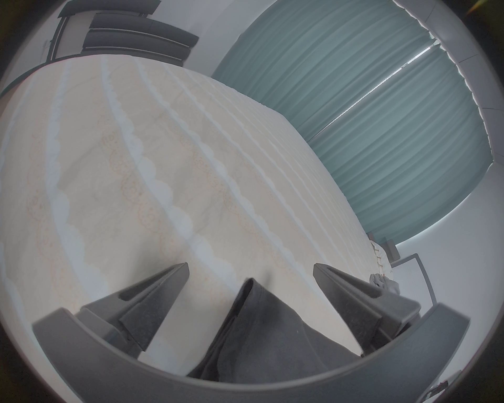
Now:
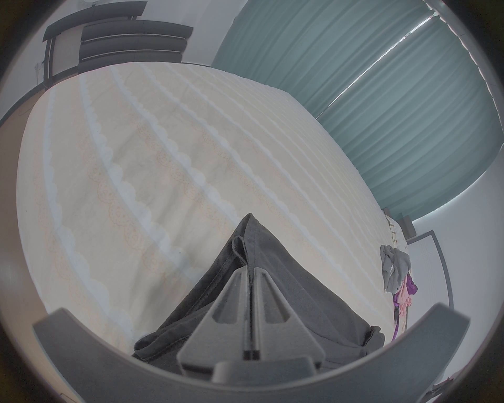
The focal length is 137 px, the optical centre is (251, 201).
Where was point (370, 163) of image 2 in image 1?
[357, 189]
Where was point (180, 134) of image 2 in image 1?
[162, 151]
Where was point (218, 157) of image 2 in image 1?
[211, 190]
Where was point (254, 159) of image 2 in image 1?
[256, 192]
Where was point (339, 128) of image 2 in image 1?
[328, 154]
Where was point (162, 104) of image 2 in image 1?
[146, 106]
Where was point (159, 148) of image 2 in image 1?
[128, 171]
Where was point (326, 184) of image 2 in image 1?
[325, 218]
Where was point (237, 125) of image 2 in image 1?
[237, 146]
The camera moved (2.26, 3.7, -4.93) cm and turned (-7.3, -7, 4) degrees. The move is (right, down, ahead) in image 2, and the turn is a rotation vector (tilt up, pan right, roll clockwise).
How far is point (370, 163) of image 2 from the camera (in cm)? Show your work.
Match in image 1: (357, 189)
Lens distortion: too large to triangulate
Estimated depth: about 113.1 cm
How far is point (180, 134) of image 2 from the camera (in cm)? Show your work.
Match in image 1: (162, 151)
Lens distortion: too large to triangulate
Estimated depth: about 17.3 cm
